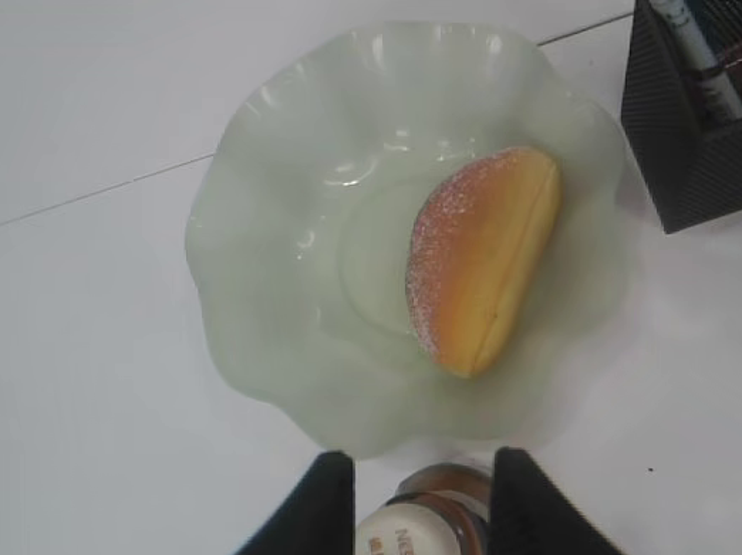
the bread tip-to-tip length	4.2 inches
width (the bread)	2.3 inches
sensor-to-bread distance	12.4 inches
